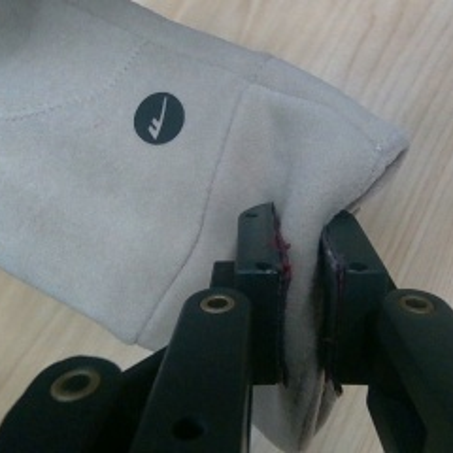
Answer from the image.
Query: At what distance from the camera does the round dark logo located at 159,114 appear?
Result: Approx. 0.143 m
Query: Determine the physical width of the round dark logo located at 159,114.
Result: Approx. 0.018 m
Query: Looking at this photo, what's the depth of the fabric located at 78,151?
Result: Approx. 0.143 m
